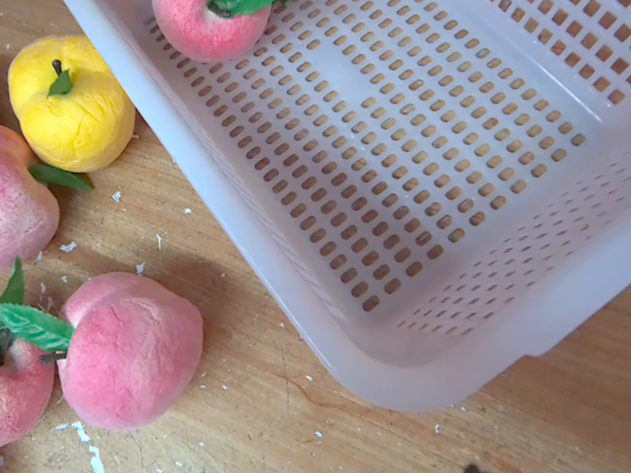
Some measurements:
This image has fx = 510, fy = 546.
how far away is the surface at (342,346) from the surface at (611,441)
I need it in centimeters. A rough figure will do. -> 18
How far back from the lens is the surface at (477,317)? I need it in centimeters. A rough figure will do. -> 23
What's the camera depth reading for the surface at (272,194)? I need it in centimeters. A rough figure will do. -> 33
